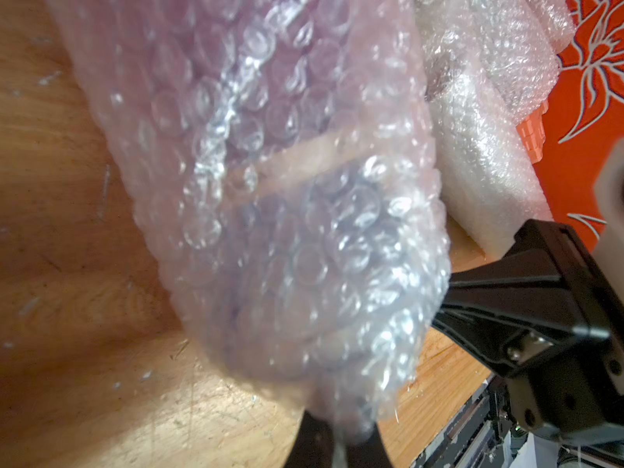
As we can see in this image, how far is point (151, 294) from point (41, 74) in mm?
87

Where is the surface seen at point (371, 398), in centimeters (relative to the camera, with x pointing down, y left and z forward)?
(4.5, -1.8, 7.7)

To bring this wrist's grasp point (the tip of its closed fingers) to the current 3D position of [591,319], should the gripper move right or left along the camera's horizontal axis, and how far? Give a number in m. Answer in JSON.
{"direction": "right", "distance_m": 0.126}

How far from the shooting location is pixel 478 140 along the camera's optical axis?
19.3 centimetres

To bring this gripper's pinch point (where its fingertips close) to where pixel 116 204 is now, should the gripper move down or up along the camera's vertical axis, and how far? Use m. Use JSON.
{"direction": "up", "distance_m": 0.060}

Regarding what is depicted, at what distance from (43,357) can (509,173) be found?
0.975ft

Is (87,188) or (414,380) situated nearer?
(87,188)

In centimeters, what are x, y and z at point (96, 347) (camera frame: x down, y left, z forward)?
(4.1, 8.2, 11.3)

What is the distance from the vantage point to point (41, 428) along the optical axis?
0.103m

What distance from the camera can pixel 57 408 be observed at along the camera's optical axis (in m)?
0.106

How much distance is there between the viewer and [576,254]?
0.469ft

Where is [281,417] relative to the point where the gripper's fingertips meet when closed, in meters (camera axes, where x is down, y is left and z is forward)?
(0.050, 0.027, 0.058)

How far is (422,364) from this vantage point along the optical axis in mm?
244

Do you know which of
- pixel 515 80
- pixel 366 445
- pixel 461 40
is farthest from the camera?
pixel 515 80

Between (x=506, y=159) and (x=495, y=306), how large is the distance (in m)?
0.140

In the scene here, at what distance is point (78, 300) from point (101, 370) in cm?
2.7

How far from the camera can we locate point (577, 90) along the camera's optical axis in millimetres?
519

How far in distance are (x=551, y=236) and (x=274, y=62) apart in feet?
0.615

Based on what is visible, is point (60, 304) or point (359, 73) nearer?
point (359, 73)

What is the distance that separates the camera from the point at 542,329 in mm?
125

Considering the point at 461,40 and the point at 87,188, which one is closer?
the point at 87,188

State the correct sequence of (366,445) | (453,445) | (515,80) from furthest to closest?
(453,445) > (515,80) > (366,445)

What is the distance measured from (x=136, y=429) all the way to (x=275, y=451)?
7.2cm

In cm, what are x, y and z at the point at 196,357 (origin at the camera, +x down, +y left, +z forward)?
(5.4, 5.3, 13.2)

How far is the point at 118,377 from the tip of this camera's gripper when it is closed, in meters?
0.090

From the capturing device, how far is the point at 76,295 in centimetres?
11.0

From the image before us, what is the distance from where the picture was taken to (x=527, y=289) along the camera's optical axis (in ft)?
0.425
